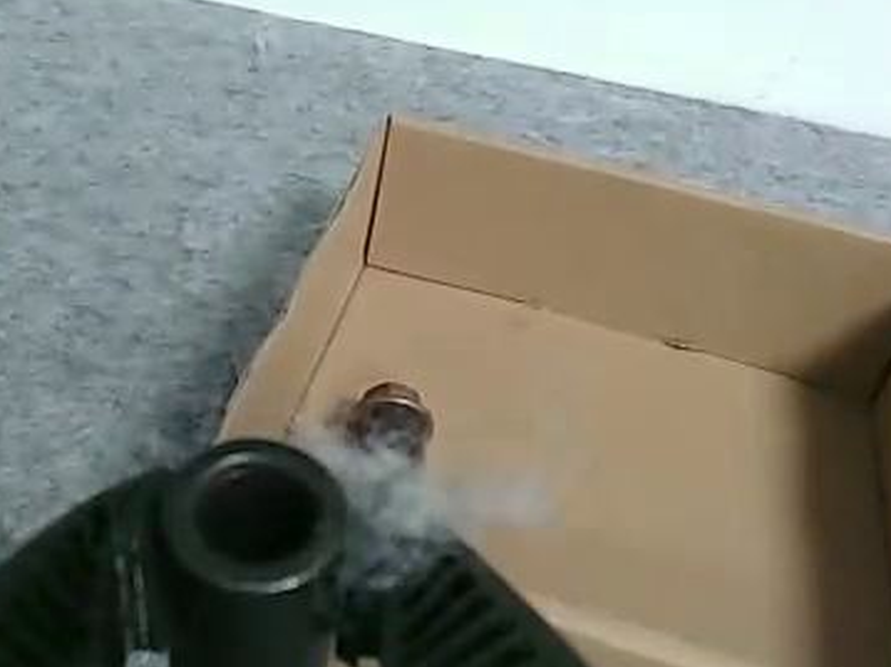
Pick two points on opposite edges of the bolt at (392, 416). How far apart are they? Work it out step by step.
Physical size: about 2.0 cm
Edges: (352, 406), (432, 427)
Size in the image = sqrt((432 - 352)^2 + (427 - 406)^2) = 83 px
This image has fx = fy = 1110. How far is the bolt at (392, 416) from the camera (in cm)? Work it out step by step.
Depth = focal length * physical size / size in the image = 1110 * 2.0 / 83 = 26.7 cm
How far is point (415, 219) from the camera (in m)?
0.324
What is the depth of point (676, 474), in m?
0.286
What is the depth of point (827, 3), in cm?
42.6
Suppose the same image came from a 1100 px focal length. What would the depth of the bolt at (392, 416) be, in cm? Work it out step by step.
Depth = focal length * physical size / size in the image = 1100 * 2.0 / 83 = 26.5 cm
